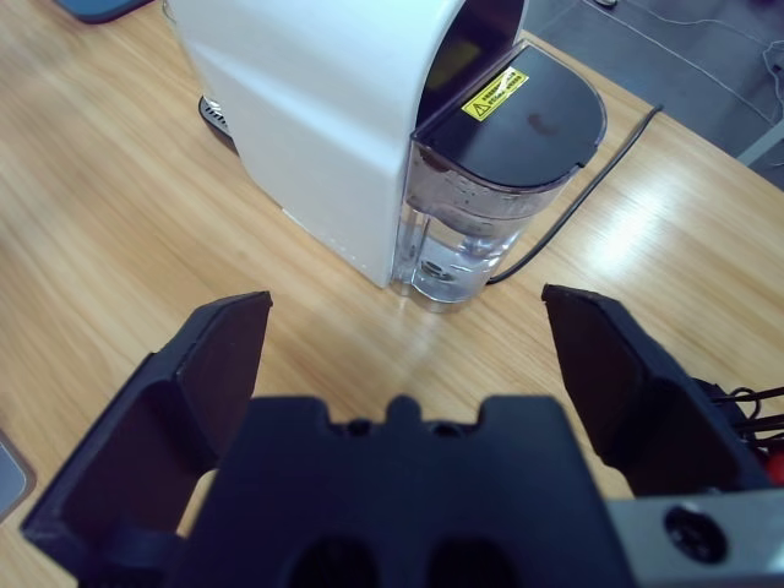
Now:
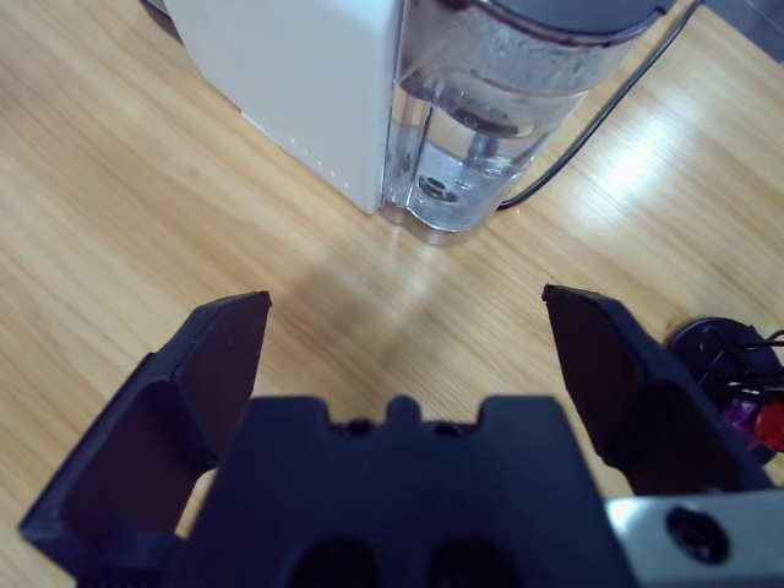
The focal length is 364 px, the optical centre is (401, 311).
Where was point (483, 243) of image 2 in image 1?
[475, 311]
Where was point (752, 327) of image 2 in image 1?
[717, 385]
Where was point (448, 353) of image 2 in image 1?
[447, 405]
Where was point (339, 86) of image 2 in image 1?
[362, 203]
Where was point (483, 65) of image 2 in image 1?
[461, 201]
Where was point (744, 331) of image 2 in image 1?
[709, 389]
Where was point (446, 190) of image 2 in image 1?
[443, 272]
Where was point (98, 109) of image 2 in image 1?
[168, 204]
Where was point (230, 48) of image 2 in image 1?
[281, 168]
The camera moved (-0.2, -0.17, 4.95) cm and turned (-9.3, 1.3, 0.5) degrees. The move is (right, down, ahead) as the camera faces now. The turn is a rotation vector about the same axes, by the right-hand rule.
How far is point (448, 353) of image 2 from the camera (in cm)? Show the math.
Match in image 1: (447, 405)
Lens distortion: small
Corrected for the turn = (447, 405) rotated by (9.3, -1.3, -0.5) degrees = (438, 343)
Disparity in x = 438 - 448 = -10 px
Pixels from centre = 438 - 401 = 37 px
Depth = (focal length × move right - pixels from centre × move ahead) / disparity = (364 × (-0.2) - 37 × 4.95) / (-10) = (-72.8 - 183.15) / (-10) = -255.95 / (-10) = 25.6 cm
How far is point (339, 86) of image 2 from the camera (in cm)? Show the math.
Match in image 1: (362, 203)
Lens distortion: small
Corrected for the turn = (362, 203) rotated by (9.3, -1.3, -0.5) degrees = (350, 135)
Disparity in y = 135 - 86 = 49 px
Pixels from centre = 135 - 311 = -176 px
Depth = (focal length × move down - pixels from centre × move ahead) / disparity = (364 × (-0.17) - (-176) × 4.95) / 49 = (-61.88 - (-871.2)) / 49 = 809.32 / 49 = 16.5 cm
